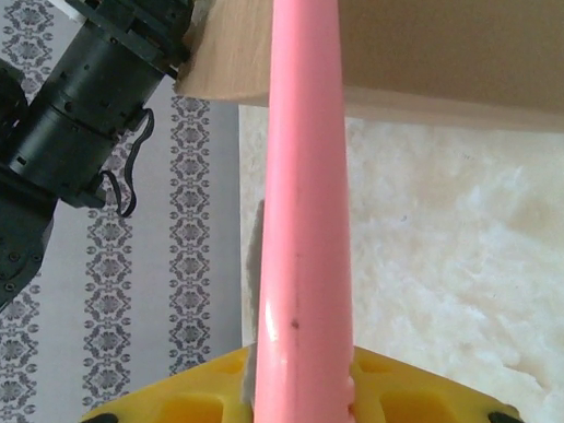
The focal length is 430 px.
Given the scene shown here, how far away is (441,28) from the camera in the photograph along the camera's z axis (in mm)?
124

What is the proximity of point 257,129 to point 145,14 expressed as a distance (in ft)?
1.370

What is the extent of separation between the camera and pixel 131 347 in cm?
72.2

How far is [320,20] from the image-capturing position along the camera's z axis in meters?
0.064

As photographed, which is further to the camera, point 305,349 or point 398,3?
point 398,3

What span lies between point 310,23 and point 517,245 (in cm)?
21.1

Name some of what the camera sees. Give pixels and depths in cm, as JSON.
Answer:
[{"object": "pink stick", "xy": [302, 212], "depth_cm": 5.5}]

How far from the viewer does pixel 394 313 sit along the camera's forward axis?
1.080ft

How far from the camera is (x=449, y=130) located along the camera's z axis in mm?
276

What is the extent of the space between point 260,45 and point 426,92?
0.052 m

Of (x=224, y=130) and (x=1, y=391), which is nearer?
(x=1, y=391)

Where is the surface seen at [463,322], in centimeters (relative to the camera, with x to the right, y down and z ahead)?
(11.3, 6.9, 26.3)

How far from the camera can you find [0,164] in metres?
0.254

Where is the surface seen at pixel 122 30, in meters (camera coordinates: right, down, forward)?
(-0.087, -0.099, 0.235)

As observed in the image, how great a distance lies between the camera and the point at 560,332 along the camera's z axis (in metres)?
0.204

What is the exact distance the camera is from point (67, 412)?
0.676 m

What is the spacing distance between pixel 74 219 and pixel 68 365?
0.760 feet

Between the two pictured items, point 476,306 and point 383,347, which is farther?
point 383,347
